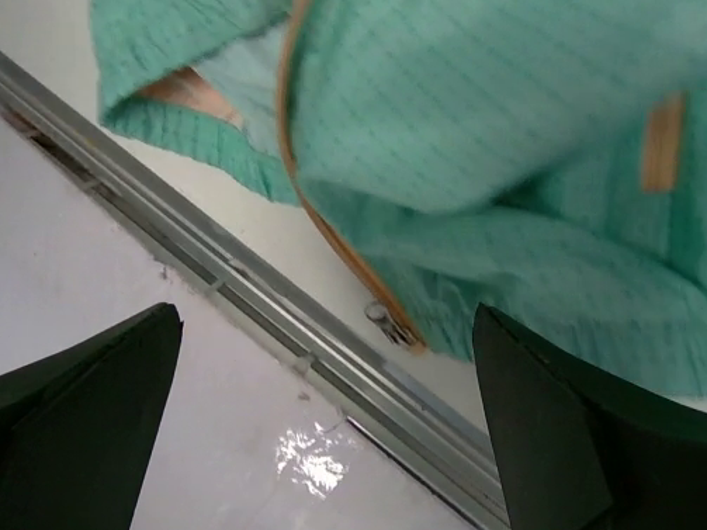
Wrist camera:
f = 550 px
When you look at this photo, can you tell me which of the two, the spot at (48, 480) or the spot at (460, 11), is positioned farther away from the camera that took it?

the spot at (460, 11)

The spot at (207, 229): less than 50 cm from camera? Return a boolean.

true

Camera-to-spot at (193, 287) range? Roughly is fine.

approx. 29 cm

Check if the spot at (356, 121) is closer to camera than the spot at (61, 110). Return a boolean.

true

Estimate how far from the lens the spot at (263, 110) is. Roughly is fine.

approx. 21 cm

